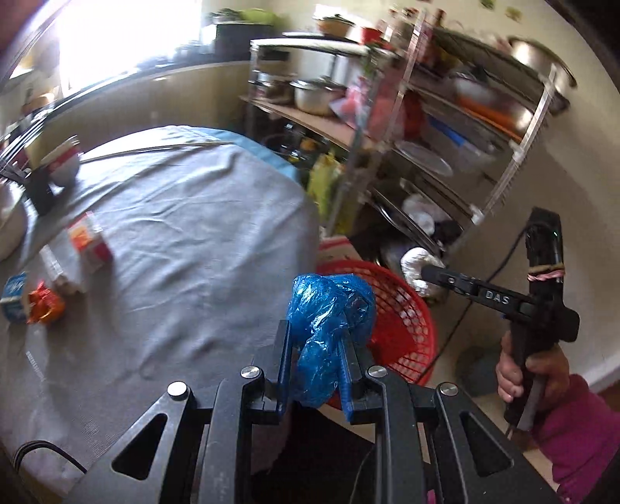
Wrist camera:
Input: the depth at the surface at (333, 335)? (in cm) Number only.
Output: 10.3
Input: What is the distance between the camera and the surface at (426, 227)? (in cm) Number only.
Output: 59.6
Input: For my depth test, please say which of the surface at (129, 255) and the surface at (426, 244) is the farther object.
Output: surface at (426, 244)
